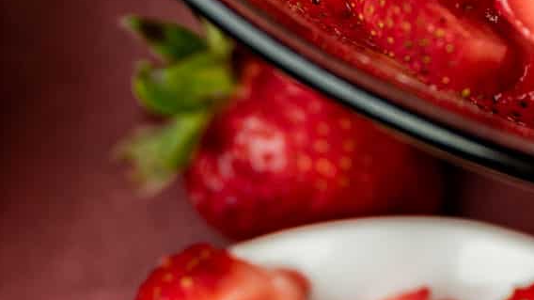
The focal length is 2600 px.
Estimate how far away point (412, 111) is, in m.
0.334
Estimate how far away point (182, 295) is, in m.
0.407
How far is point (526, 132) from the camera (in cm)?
33.7
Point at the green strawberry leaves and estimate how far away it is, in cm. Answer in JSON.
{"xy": [176, 98], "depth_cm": 42.6}
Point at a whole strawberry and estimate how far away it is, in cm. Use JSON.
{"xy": [262, 142], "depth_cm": 42.4}
